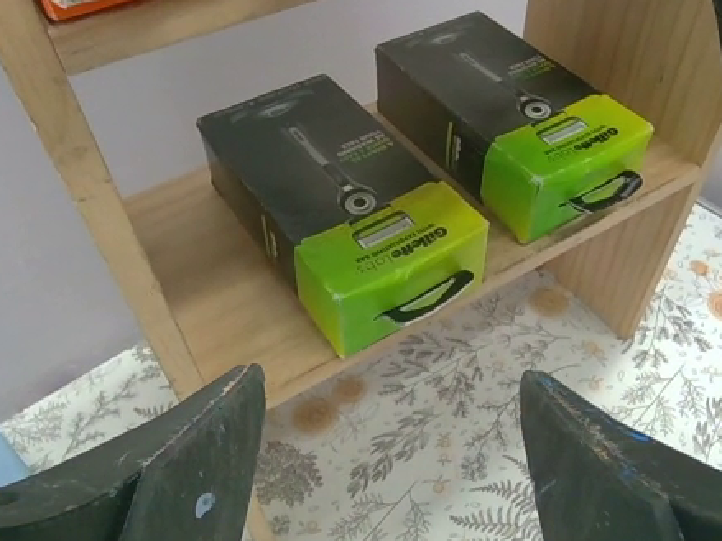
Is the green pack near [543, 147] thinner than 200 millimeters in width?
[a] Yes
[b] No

[a] Yes

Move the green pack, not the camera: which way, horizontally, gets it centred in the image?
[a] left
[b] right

[a] left

